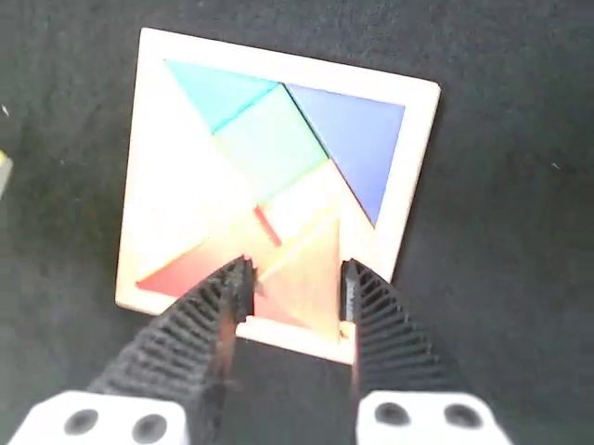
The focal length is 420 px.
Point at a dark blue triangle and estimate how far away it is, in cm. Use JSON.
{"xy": [355, 129], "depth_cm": 16.9}
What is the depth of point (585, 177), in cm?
16.7
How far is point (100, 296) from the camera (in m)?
0.210
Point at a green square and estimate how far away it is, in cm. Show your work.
Position in the image: (269, 143)
Edge pixels: (247, 110), (295, 180)
Size in pixels = sqrt((295 - 247)^2 + (180 - 110)^2) = 85 px
Physical size ≈ 3.6 cm
Distance from the camera = focal length * physical size / size in pixels = 420 * 3.6 / 85 = 17.8 cm
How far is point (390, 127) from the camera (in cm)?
16.6
